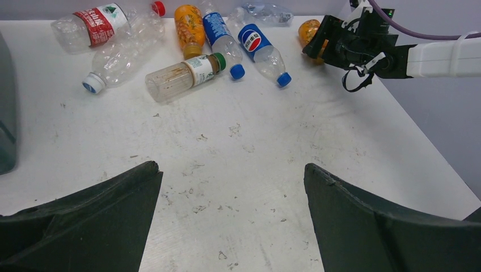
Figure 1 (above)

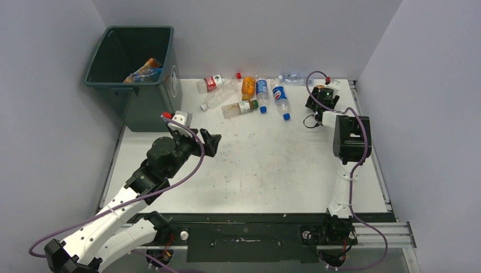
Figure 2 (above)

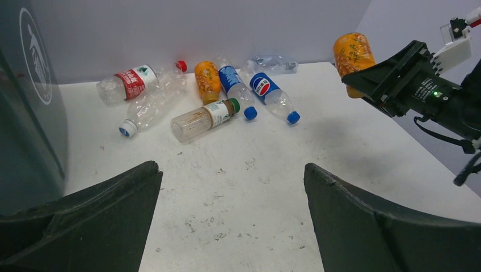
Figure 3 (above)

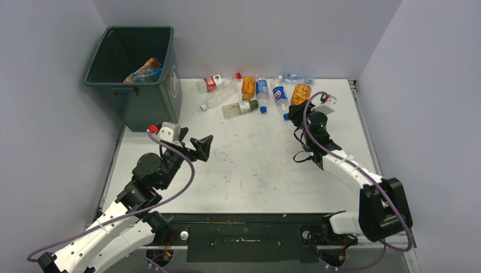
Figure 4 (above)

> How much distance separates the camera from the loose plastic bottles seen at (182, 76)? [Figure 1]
The loose plastic bottles seen at (182, 76) sits about 46.5 cm away.
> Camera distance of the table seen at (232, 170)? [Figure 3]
Roughly 51.7 cm.
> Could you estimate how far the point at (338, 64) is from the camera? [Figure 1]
About 56.9 cm.
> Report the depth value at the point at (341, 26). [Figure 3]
It's 82.6 cm away.
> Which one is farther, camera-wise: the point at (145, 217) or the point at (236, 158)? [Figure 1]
The point at (236, 158) is farther.
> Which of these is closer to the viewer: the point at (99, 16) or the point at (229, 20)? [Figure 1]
The point at (99, 16) is nearer.
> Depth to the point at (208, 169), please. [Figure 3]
50.7 cm or so.
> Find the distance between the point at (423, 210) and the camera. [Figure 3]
Looks like 53.9 cm.
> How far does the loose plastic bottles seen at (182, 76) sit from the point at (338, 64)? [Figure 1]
Estimated: 35.9 cm.
